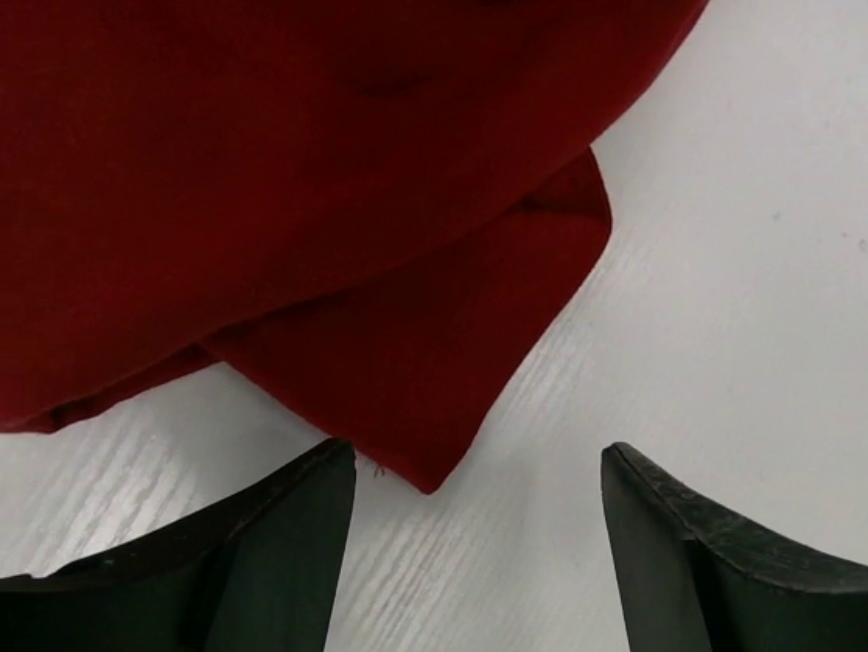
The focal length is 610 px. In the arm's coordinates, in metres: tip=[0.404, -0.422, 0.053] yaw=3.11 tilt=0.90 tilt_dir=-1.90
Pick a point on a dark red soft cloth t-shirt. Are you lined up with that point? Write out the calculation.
Dark red soft cloth t-shirt: at (336, 198)
Where the gripper would land if lowered vertically: (458, 439)
Gap right in the picture ≈ -0.034 m
Gap up in the picture ≈ 0.056 m
Picture right, in the arm's axes = (cos(yaw), sin(yaw)) = (cos(3.11), sin(3.11)) = (-1.000, 0.032)
Picture up, in the arm's axes = (-sin(yaw), cos(yaw)) = (-0.032, -1.000)
Move = gap right × picture right + gap up × picture up = -0.034 × (-1.000, 0.032) + 0.056 × (-0.032, -1.000) = (0.032, -0.057) m
Target = tip + move = (0.404, -0.422) + (0.032, -0.057) = (0.436, -0.479) m
Length of the move = √(0.032² + (-0.057)²) = 0.065 m
Lined up (within 0.02 m)? 0.065 ≥ 0.02, so no
